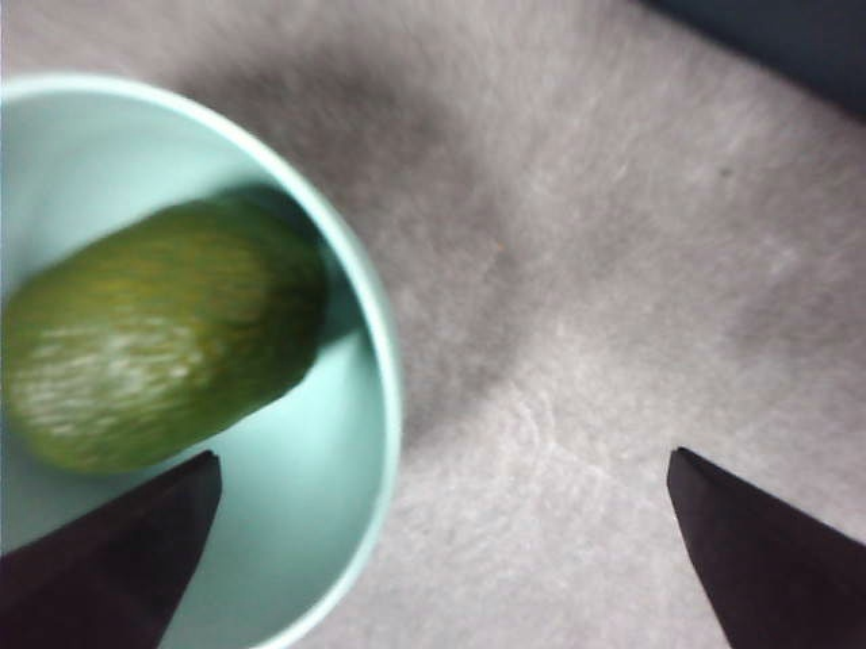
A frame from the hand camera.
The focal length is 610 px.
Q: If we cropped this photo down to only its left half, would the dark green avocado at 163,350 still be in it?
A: yes
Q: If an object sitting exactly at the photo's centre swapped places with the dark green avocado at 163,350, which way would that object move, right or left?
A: left
